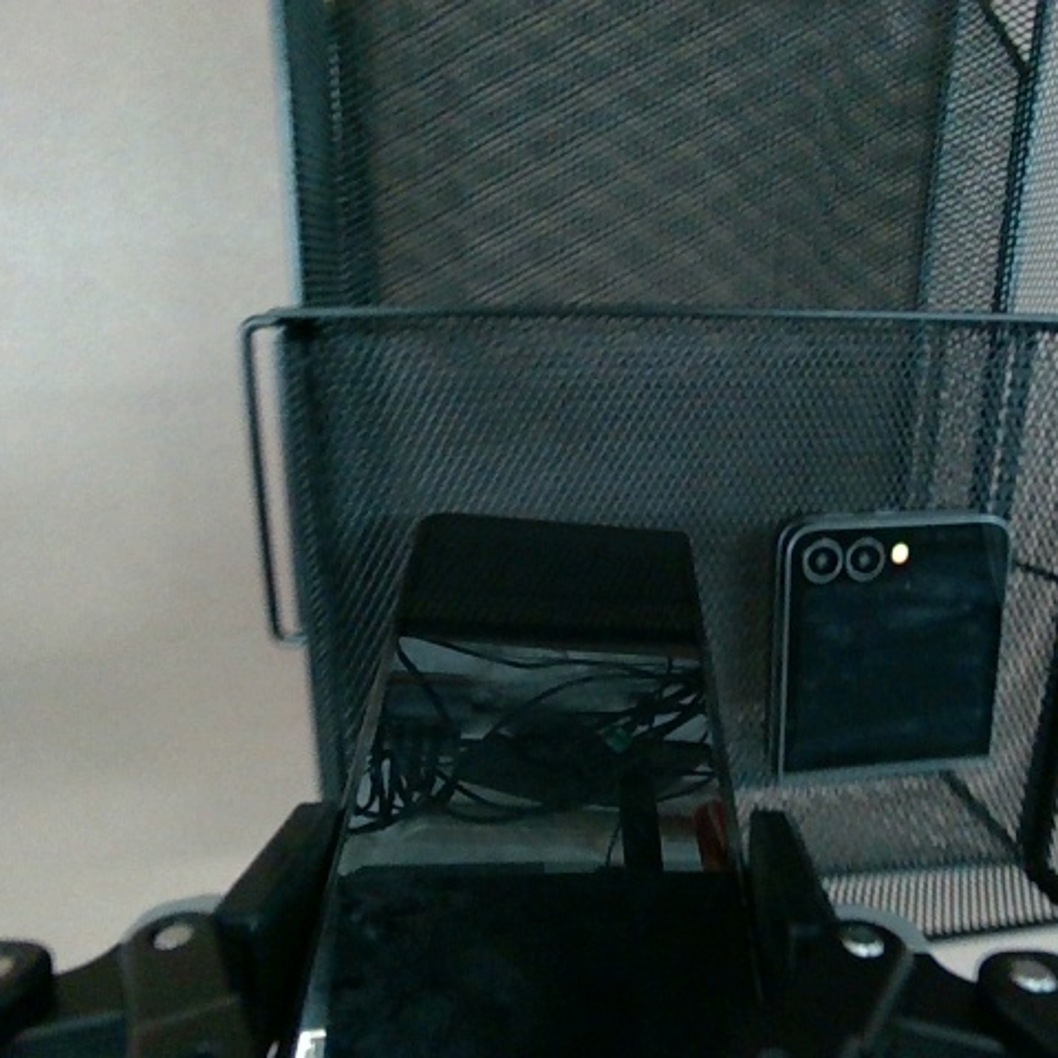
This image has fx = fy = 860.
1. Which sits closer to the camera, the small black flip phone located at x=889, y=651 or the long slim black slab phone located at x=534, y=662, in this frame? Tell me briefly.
That's the long slim black slab phone.
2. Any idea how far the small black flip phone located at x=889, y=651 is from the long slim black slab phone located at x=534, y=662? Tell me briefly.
Best guess: 154 millimetres.
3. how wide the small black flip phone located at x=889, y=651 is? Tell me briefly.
Probably around 79 millimetres.
